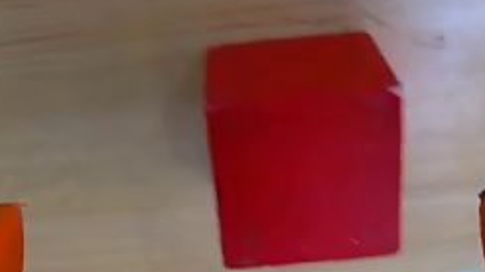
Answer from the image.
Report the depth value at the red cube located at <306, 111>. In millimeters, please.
153mm from the camera.
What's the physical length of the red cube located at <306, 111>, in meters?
around 0.054m
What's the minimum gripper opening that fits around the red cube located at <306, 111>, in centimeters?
About 3.8cm.
